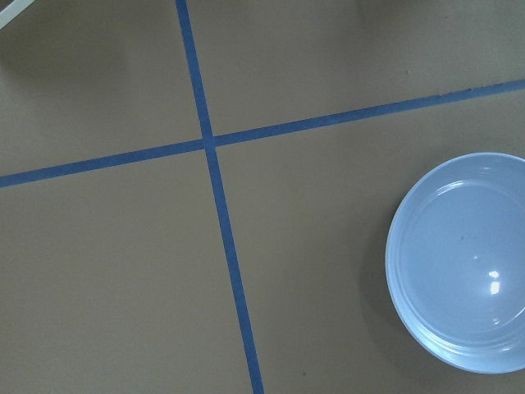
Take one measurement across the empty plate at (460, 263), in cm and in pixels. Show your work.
Physical size ≈ 19.1 cm
Edge pixels: (454, 158), (454, 366)
Size in the image = 366 − 158 = 208 px
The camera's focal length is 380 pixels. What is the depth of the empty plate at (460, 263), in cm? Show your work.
Distance = focal length × physical size / size in the image = 380 × 19.1 / 208 = 34.9 cm
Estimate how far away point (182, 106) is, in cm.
35.8
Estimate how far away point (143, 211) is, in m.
0.352
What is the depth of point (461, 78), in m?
0.379
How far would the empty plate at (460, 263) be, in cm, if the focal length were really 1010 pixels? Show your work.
Distance = focal length × physical size / size in the image = 1010 × 19.1 / 208 = 92.7 cm
